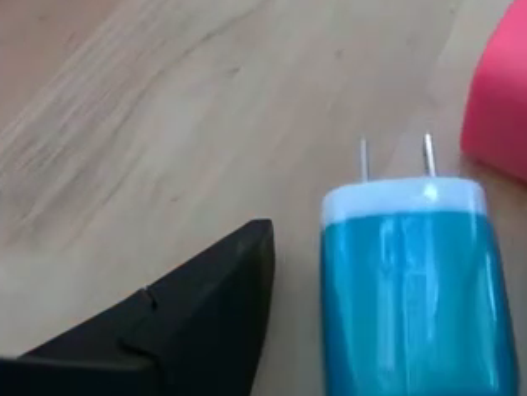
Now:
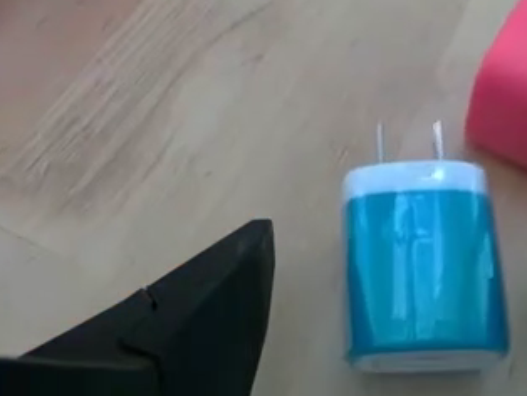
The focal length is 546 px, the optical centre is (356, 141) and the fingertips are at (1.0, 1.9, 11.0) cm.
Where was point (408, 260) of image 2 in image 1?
[397, 296]
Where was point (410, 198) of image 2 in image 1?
[398, 222]
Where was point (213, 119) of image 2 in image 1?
[182, 139]
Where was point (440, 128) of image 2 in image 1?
[431, 140]
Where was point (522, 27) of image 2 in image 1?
[522, 23]
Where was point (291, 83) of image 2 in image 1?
[267, 97]
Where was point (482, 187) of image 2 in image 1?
[481, 206]
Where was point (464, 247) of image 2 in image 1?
[460, 278]
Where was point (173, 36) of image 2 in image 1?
[142, 49]
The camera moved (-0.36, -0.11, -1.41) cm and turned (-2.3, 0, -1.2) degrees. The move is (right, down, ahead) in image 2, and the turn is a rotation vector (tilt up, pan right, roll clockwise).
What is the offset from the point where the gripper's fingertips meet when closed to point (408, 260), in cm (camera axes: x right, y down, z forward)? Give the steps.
Same point in image 1: (397, 296)
Lens distortion: small
Corrected for the turn = (397, 296) rotated by (2.3, 0, 1.2) degrees = (394, 273)
Disparity in x = 394 - 408 = -14 px
Pixels from centre = 394 - 356 = 38 px
Depth = (focal length * move right - pixels from centre * move ahead) / disparity = (546 * (-0.36) - 38 * (-1.41)) / (-14) = (-196.56 - (-53.58)) / (-14) = -142.98 / (-14) = 10.2 cm
Right of the camera = (x - centre x) * depth / focal length = (408 - 356) * 10.2 / 546 = 1.0 cm
Down from the camera = (y - centre y) * depth / focal length = (260 - 141) * 10.2 / 546 = 2.2 cm
Offset = (right, down, depth) - fingertips = (1.0, 2.2, 10.2) - (1.0, 1.9, 11.0) = (0.0, 0.3, -0.8) cm
Between the fingers? yes
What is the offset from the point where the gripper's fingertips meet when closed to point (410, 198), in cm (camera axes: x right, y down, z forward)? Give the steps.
Same point in image 1: (398, 222)
Lens distortion: small
Corrected for the turn = (398, 222) rotated by (2.3, 0, 1.2) degrees = (396, 201)
Disparity in x = 396 - 410 = -14 px
Pixels from centre = 396 - 356 = 40 px
Depth = (focal length * move right - pixels from centre * move ahead) / disparity = (546 * (-0.36) - 40 * (-1.41)) / (-14) = (-196.56 - (-56.4)) / (-14) = -140.16 / (-14) = 10.0 cm
Right of the camera = (x - centre x) * depth / focal length = (410 - 356) * 10.0 / 546 = 1.0 cm
Down from the camera = (y - centre y) * depth / focal length = (198 - 141) * 10.0 / 546 = 1.0 cm
Offset = (right, down, depth) - fingertips = (1.0, 1.0, 10.0) - (1.0, 1.9, 11.0) = (0.0, -0.9, -1.0) cm
Between the fingers? maybe
